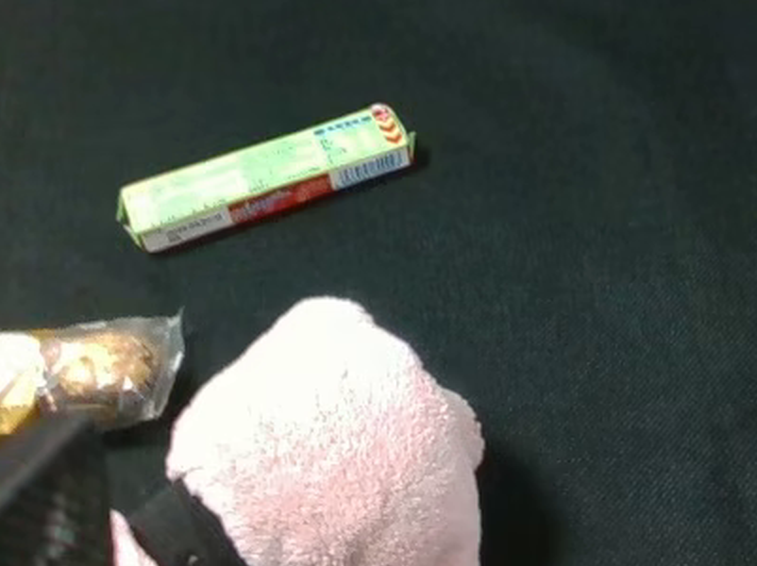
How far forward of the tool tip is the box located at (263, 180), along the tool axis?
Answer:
Still 380 millimetres.
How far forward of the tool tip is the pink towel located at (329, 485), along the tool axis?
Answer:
Still 190 millimetres.
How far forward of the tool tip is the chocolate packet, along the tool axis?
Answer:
Still 275 millimetres.
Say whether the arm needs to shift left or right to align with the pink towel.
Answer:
Left for the pink towel.
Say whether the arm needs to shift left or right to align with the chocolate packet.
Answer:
Confirmed: left.
